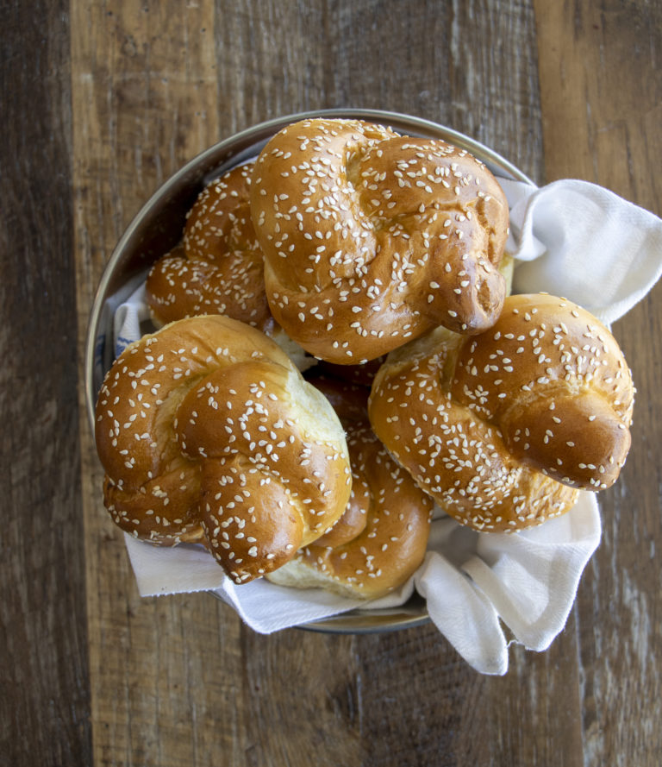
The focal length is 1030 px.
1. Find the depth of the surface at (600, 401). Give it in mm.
About 408 millimeters
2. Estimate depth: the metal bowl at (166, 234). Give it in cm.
About 47 centimeters
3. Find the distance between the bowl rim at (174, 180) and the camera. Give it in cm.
About 45 centimeters
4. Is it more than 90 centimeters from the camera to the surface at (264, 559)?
No
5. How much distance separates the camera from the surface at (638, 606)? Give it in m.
About 0.51 meters
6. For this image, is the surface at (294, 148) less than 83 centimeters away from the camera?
Yes
